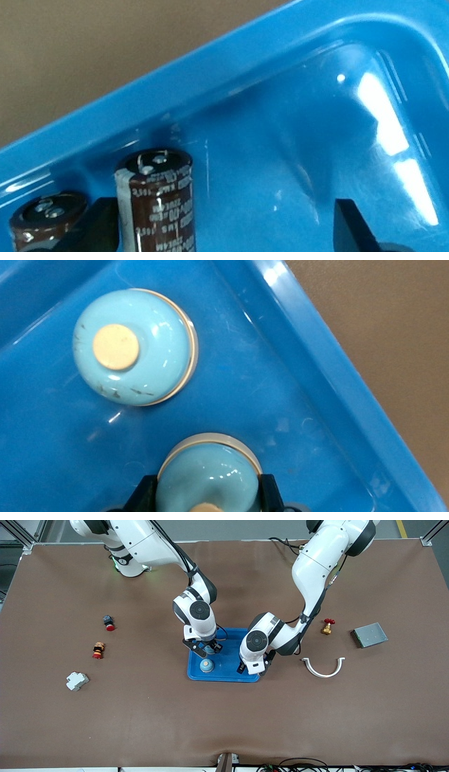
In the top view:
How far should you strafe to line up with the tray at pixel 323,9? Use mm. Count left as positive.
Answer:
-33
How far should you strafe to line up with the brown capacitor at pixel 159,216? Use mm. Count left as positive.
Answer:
23
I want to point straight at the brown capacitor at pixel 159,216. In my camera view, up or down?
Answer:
up
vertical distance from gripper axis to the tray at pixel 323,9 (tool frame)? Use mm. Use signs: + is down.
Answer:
-88
